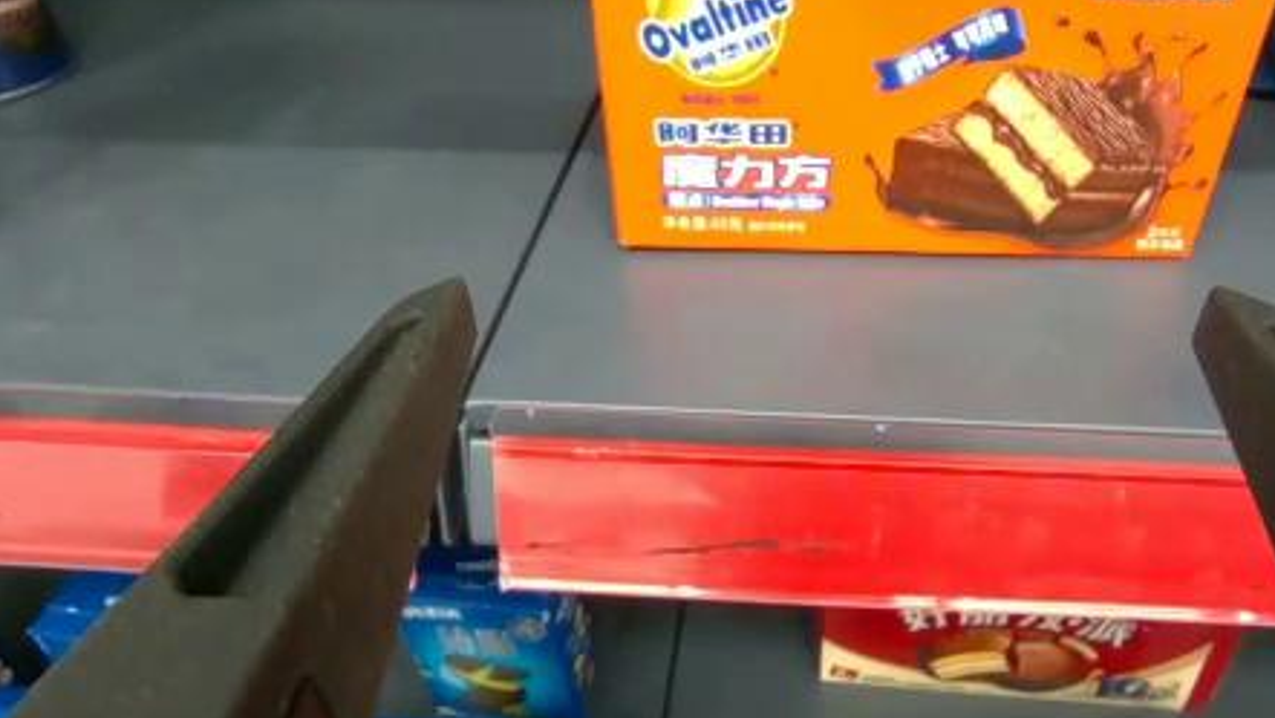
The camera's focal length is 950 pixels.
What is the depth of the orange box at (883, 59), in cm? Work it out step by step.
True size: about 18.3 cm
Opposite edges: (599, 55), (1253, 65)
Apparent size = sqrt((1253 - 599)^2 + (65 - 55)^2) = 654 px
Depth = focal length * true size / apparent size = 950 * 18.3 / 654 = 26.6 cm
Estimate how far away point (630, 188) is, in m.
0.28
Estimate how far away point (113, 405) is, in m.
0.25
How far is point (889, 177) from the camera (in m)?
0.28
